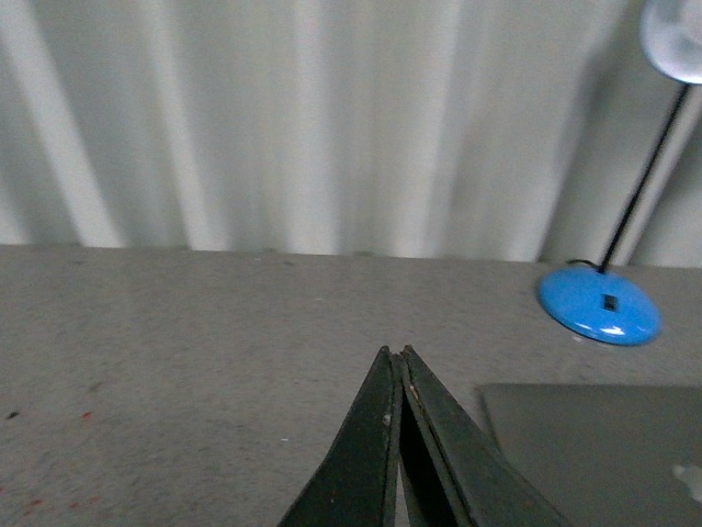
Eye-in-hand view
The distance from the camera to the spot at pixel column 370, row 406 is 3.0 in.
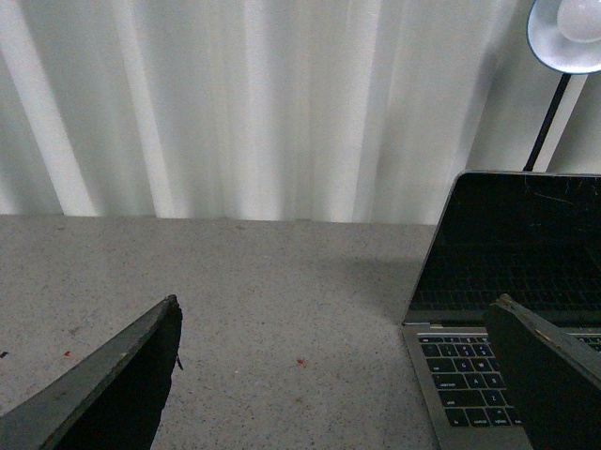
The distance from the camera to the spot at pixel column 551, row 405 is 3.0 in.
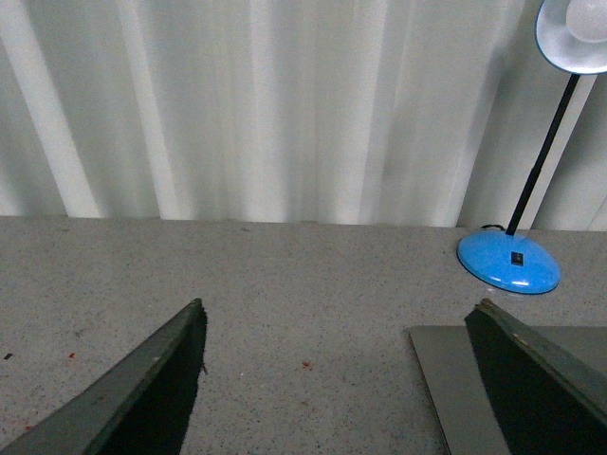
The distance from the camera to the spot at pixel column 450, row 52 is 19.3 in.
